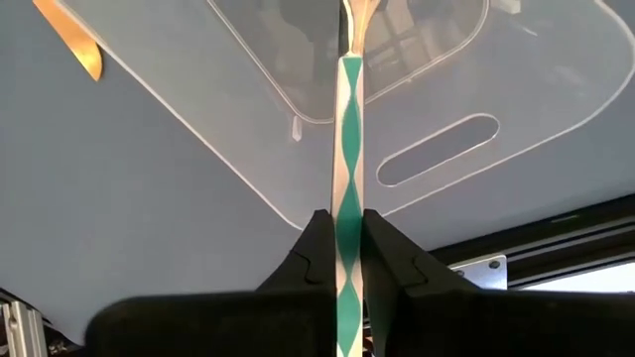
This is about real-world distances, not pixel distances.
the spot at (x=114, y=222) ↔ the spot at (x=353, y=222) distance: 9.3 inches
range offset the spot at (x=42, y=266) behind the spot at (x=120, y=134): 3.3 inches
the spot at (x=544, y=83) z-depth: 7.7 inches
